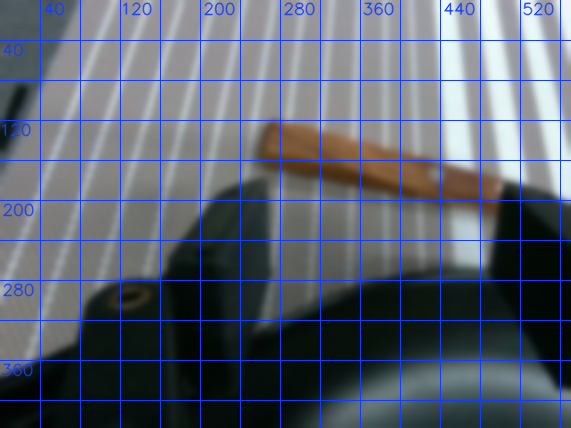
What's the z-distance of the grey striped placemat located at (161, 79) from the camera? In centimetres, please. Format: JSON {"answer_cm": 17.5}
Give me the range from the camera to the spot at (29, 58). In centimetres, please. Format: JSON {"answer_cm": 94.2}
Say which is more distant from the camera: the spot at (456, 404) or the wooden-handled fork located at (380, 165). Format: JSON {"answer": "wooden-handled fork located at (380, 165)"}
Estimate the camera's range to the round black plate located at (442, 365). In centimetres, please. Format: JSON {"answer_cm": 11.4}
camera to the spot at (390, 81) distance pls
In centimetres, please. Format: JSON {"answer_cm": 18.4}
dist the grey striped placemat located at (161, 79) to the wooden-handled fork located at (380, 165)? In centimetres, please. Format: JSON {"answer_cm": 9.0}
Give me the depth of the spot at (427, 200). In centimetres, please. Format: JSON {"answer_cm": 15.8}
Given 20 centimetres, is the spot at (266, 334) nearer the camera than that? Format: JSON {"answer": true}
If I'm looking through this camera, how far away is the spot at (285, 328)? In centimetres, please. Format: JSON {"answer_cm": 11.0}
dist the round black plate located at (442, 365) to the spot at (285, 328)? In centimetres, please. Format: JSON {"answer_cm": 4.3}
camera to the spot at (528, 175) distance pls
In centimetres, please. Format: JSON {"answer_cm": 16.9}
